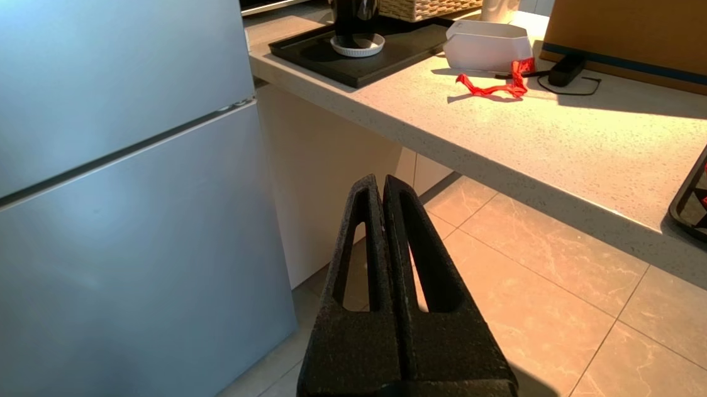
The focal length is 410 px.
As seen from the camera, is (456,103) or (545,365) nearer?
(456,103)

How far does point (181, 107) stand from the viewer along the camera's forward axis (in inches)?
26.04

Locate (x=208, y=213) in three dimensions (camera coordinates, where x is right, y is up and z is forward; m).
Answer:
(-0.281, -0.030, 0.787)

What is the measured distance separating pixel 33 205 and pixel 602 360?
1.345 m

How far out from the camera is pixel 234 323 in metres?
0.982

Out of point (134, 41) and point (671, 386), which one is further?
point (671, 386)

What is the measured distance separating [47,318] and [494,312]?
110.4 cm

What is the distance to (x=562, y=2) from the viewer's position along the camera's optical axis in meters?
0.675

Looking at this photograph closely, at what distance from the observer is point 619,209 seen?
1.421 ft

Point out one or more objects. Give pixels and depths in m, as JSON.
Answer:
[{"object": "beige floor tiles", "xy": [509, 237], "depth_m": 1.459}]

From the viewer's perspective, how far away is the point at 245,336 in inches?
40.63

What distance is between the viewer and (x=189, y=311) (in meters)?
0.862

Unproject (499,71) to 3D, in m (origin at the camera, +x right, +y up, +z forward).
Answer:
(0.246, 0.214, 0.696)

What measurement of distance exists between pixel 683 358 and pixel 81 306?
4.894 feet

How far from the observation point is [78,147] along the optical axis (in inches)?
22.77

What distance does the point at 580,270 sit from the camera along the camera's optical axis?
1349 millimetres

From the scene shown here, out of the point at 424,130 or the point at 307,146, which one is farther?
the point at 307,146

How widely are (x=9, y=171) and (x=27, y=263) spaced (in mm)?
155
